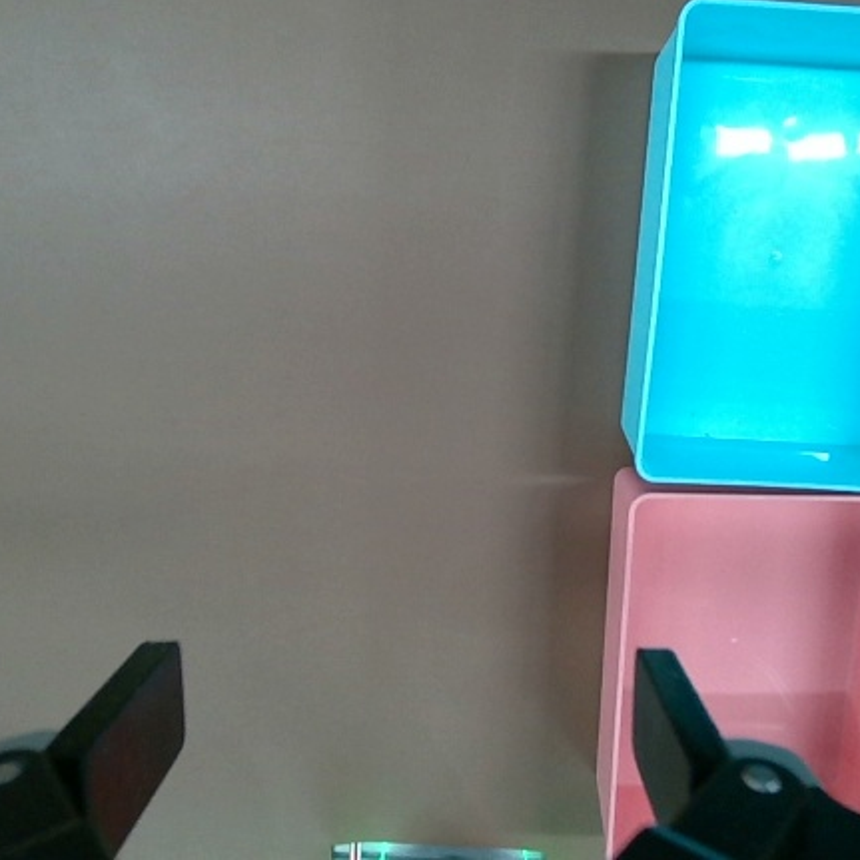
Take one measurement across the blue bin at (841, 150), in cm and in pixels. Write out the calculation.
Actual size ≈ 32.7 cm
Edges: (811, 488), (856, 8)
Size in pixels = √((856 - 811)² + (488 - 8)²) = 482 px
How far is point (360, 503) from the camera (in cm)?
64.8
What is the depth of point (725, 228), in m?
0.614
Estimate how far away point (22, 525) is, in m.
0.649
